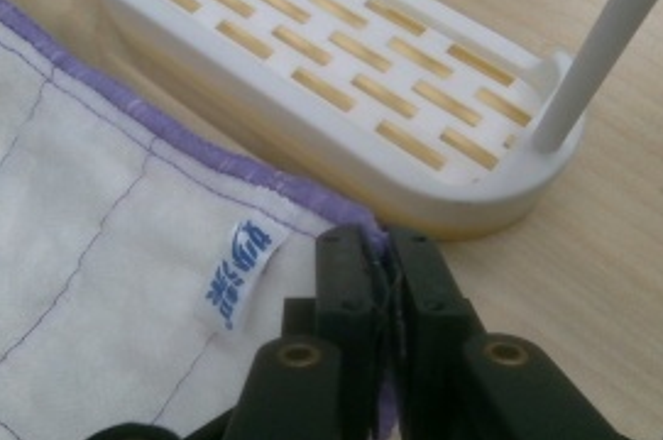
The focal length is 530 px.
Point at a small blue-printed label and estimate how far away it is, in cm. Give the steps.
Position in the image: (258, 238)
Edges: (218, 313), (266, 220)
Apparent size = sqrt((266 - 218)**2 + (313 - 220)**2) = 105 px
True size ~ 2.4 cm
Depth = focal length * true size / apparent size = 530 * 2.4 / 105 = 12.1 cm
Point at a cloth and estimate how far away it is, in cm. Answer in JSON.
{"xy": [28, 218], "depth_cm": 15.0}
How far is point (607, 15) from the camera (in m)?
0.095
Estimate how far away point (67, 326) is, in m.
0.132
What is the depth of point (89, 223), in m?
0.145
